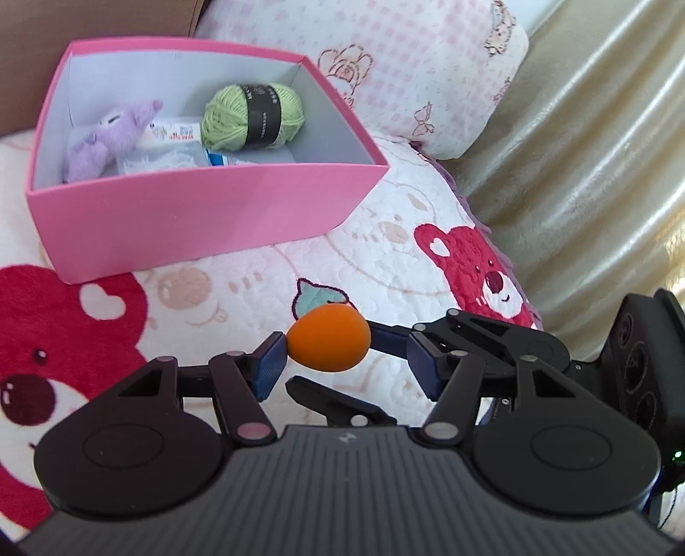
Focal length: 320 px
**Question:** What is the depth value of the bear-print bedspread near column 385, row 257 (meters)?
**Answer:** Looks like 0.373 meters.

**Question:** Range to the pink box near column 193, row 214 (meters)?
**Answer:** The depth is 0.200 meters.

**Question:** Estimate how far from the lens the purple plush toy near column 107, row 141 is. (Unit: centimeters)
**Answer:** The camera is 20.4 centimeters from the purple plush toy near column 107, row 141.

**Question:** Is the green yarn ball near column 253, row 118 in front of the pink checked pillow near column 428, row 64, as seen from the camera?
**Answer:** Yes.

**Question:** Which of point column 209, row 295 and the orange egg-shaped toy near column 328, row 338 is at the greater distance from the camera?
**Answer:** Point column 209, row 295, by depth.

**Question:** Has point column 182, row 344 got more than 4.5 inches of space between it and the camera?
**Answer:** Yes.

